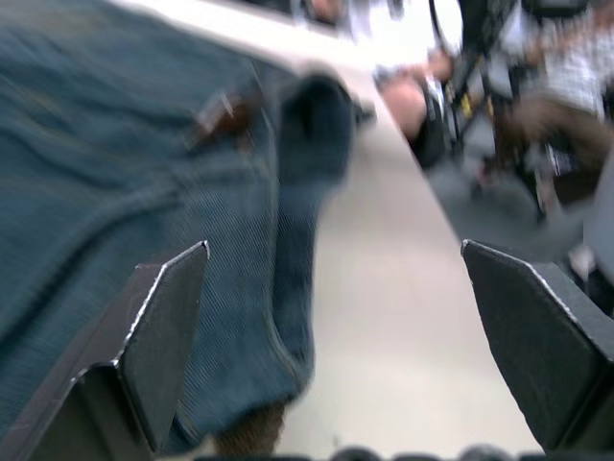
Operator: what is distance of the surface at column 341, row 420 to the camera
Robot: 144 mm.
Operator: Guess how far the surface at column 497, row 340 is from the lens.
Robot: 87 mm.
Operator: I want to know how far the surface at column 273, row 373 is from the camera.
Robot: 137 mm.
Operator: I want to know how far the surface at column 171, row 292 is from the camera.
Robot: 75 mm.
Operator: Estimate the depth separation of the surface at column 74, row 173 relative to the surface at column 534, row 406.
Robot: 131 mm.
